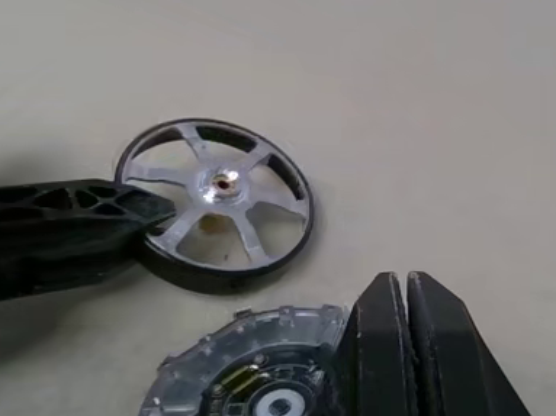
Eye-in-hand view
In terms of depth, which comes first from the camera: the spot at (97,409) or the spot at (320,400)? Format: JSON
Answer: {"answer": "spot at (320,400)"}
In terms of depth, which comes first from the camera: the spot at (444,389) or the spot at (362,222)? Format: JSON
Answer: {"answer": "spot at (444,389)"}
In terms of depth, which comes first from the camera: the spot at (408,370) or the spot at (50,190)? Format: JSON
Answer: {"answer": "spot at (408,370)"}
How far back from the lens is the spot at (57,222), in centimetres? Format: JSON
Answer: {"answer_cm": 19.1}
